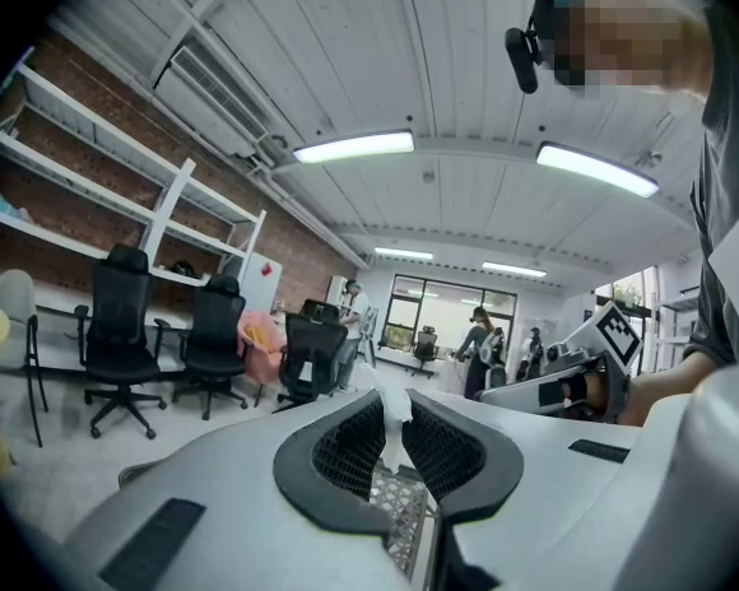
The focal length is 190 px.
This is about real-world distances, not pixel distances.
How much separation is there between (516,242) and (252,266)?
398.4 centimetres

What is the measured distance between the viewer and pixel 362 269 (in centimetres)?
579.2

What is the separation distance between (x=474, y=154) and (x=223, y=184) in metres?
2.863

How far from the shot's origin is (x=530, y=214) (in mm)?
1972

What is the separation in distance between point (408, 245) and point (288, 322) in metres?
3.372

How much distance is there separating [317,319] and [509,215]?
277.7cm

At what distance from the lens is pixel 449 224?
2.950 m

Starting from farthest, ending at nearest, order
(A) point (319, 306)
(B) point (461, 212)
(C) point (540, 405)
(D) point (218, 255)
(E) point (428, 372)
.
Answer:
(E) point (428, 372) → (B) point (461, 212) → (D) point (218, 255) → (A) point (319, 306) → (C) point (540, 405)

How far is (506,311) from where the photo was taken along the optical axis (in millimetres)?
4366

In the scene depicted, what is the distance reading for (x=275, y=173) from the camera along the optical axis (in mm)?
2368

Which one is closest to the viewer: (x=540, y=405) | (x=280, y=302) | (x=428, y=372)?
(x=540, y=405)

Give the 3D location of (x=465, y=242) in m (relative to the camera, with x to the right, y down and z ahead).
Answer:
(1.662, -0.933, 3.052)

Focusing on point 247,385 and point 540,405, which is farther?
point 247,385

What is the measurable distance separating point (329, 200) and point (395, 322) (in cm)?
361.8

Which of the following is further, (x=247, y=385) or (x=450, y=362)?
(x=450, y=362)

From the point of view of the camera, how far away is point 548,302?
3.835m

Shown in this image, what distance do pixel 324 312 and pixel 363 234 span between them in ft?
8.770

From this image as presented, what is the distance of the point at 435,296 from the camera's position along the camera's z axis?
5144 mm

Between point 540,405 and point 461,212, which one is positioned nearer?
point 540,405

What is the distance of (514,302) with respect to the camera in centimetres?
430.2

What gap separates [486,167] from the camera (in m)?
1.614

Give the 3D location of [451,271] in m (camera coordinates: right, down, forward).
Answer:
(2.220, -0.647, 4.920)

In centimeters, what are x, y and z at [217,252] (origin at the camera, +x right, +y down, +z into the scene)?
(-193.7, -53.6, 212.0)
